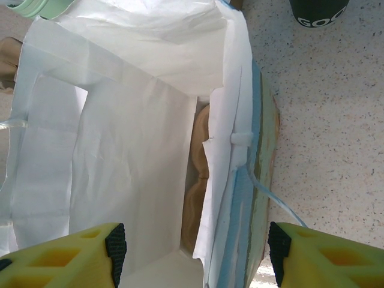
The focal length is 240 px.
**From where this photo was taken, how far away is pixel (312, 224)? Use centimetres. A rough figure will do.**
30 cm.

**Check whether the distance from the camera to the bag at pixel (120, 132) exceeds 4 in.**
Yes.

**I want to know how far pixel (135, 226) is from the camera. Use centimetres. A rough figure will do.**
25 cm.

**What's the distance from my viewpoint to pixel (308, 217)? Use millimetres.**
303 mm.

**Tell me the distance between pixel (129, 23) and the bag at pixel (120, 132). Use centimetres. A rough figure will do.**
11 cm.

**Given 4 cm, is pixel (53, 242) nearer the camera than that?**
No.

